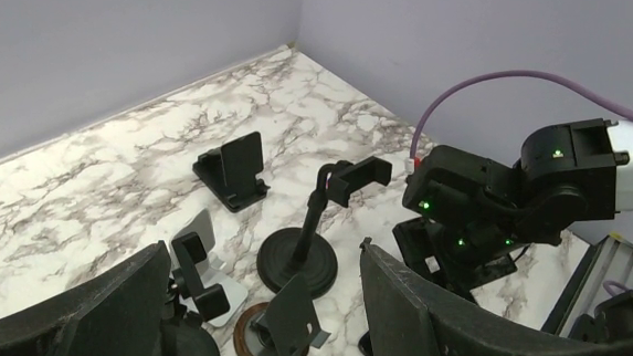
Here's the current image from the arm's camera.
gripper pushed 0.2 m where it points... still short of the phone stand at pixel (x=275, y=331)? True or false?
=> False.
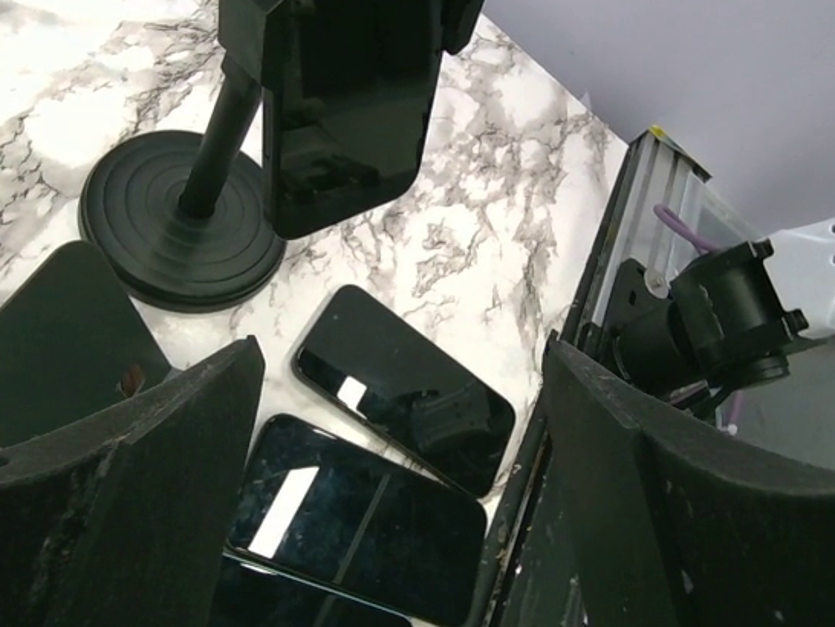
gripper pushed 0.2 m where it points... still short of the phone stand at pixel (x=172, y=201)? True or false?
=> False.
